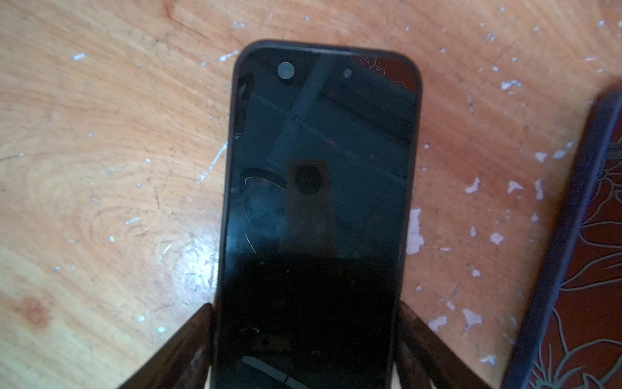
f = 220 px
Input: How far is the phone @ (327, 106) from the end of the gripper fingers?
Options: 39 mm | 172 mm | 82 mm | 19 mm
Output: 82 mm
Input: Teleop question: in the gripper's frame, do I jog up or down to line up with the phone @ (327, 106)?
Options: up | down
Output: up
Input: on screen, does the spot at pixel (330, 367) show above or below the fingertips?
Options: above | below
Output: below
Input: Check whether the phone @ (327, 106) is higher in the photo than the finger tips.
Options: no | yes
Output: yes
